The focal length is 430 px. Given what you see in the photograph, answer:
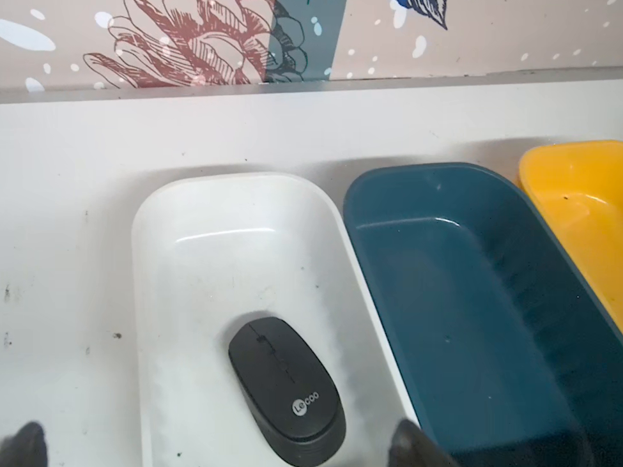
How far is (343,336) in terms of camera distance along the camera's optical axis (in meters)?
0.350

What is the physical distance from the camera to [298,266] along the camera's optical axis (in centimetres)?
39.1

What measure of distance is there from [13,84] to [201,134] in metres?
0.236

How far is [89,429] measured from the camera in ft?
0.929

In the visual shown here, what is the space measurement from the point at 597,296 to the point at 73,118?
0.486m

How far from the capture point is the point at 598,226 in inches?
20.11

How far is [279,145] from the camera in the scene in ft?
1.528

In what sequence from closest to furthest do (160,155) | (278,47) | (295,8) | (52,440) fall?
(52,440), (160,155), (295,8), (278,47)

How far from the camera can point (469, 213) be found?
44.3 cm

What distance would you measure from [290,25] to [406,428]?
483 mm

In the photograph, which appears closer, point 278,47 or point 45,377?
point 45,377

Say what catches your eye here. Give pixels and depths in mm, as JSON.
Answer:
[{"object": "white box", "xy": [243, 246], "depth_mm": 385}, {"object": "teal box", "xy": [501, 326], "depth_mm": 411}]

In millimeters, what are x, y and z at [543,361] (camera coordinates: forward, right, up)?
(401, 176, -93)

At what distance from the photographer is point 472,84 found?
0.604 metres

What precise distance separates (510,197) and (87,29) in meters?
0.443

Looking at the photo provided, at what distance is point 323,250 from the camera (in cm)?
37.3

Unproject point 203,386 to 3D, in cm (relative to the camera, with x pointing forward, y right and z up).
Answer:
(31.9, -8.2, -10.5)

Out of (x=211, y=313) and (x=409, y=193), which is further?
(x=409, y=193)
